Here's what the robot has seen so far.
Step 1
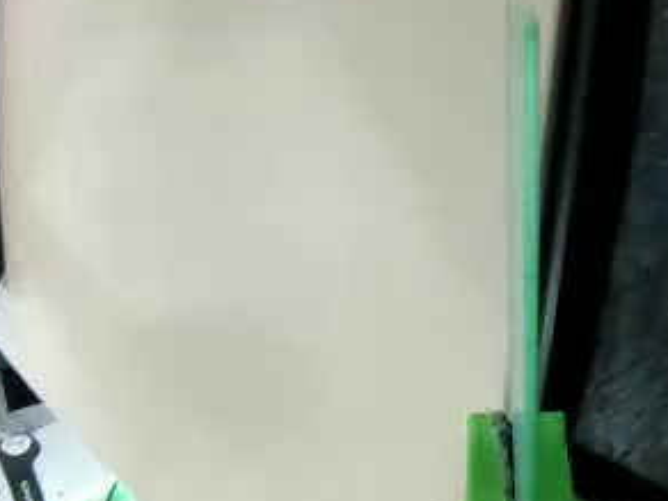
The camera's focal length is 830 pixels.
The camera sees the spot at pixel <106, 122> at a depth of 46.5 cm.
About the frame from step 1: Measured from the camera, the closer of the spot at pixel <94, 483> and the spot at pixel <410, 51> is the spot at pixel <410, 51>.
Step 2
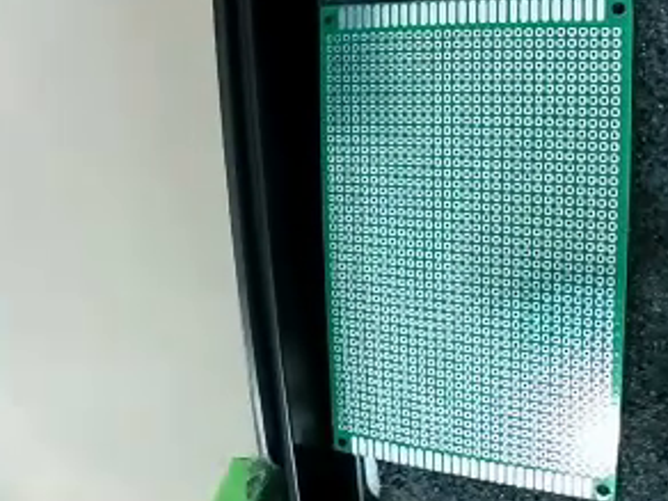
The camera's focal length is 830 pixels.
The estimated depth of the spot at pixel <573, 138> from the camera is 18.1 cm.
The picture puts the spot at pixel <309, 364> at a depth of 22.0 cm.
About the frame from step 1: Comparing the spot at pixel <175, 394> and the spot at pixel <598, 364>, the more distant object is the spot at pixel <175, 394>.
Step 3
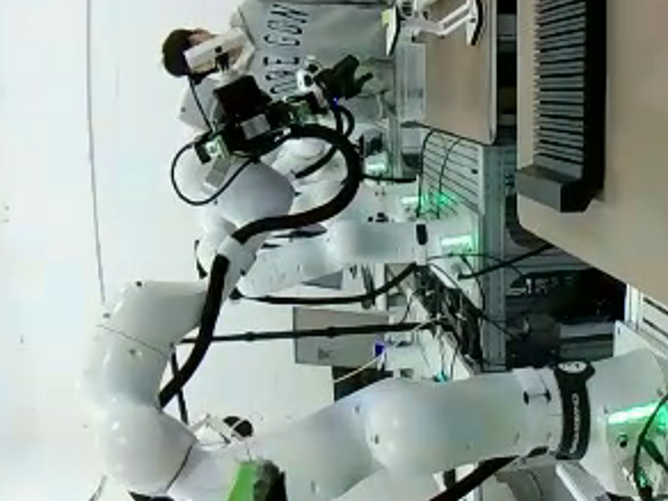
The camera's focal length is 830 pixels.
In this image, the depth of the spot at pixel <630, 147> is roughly 76.3 cm.
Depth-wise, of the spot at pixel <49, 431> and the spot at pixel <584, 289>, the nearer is the spot at pixel <584, 289>.
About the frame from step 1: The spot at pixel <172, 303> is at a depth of 43.4 cm.
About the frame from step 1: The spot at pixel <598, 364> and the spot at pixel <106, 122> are 34.0 cm apart.
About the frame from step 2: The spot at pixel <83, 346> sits 29.3 cm from the camera.
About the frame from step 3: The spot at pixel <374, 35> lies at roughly 257.0 cm from the camera.
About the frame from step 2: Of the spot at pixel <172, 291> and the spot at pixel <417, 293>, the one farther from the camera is the spot at pixel <172, 291>.
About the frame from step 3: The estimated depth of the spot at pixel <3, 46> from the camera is 468.5 cm.
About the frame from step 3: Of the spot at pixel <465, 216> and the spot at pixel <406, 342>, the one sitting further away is the spot at pixel <406, 342>.
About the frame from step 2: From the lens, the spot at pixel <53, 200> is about 28.6 cm away.
